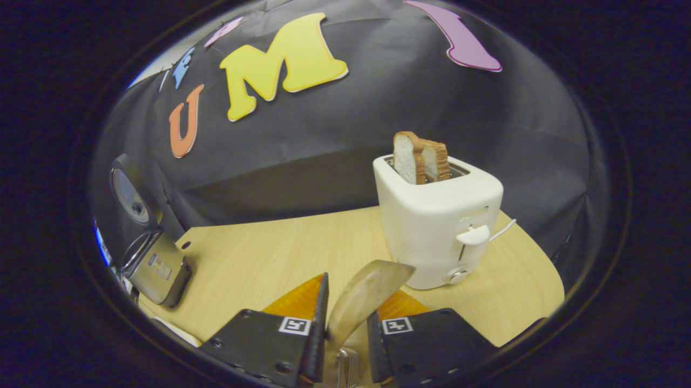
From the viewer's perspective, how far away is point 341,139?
341mm

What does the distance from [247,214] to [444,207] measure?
55.5 cm

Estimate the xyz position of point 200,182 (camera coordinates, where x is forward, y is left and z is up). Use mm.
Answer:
(487, 530, 116)

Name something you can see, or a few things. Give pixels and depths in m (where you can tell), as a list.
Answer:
- toaster (437, 220): 0.130 m
- wooden spoon (364, 298)

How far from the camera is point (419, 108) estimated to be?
0.887 feet

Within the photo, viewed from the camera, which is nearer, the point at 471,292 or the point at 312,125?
the point at 471,292

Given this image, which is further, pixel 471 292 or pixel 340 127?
pixel 340 127

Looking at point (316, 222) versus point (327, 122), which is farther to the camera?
point (316, 222)

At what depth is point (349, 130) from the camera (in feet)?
1.071

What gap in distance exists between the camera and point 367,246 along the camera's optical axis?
0.316 meters

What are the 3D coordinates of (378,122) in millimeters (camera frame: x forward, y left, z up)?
(306, -69, 197)

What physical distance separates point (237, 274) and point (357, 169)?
36.5 centimetres

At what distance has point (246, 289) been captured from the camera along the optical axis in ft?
0.839

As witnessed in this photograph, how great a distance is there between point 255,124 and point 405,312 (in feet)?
1.578

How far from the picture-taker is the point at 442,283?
19.0cm

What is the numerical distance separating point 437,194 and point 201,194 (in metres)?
0.737

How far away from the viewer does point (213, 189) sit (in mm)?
487

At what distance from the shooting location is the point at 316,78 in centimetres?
26.8
